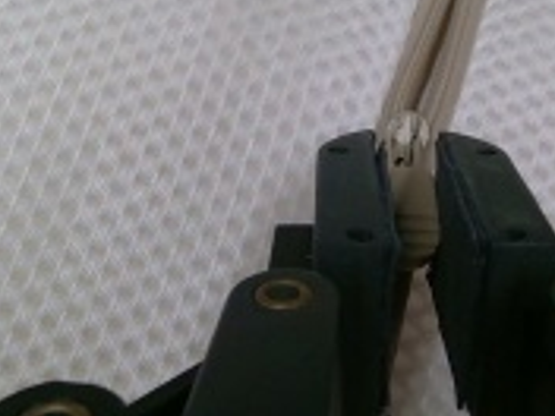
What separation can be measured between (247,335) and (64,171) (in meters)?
0.073

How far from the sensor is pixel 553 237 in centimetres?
7.6

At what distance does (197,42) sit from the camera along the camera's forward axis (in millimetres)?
135

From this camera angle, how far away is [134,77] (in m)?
0.133

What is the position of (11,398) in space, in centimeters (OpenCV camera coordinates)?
(-2.4, 1.7, 6.5)

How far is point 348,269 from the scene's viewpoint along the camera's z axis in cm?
7.7

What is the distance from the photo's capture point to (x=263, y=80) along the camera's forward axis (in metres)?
0.133

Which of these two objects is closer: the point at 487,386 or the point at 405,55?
the point at 487,386

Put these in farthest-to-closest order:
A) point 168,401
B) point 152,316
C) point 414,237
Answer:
point 152,316, point 414,237, point 168,401

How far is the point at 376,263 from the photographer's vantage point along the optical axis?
0.077 m

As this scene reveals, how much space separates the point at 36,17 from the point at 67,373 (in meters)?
0.068

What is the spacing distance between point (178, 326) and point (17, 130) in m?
0.047

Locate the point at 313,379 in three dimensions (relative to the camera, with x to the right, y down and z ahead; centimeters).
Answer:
(0.3, 1.5, 6.1)

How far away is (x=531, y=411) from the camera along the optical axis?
0.080 meters

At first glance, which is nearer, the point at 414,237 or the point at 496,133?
the point at 414,237

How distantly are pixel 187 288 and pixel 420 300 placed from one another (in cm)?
4.1

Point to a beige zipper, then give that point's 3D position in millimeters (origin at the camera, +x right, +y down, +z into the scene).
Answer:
(465,17), at (38, -39, 135)

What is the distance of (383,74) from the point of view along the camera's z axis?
0.432 ft
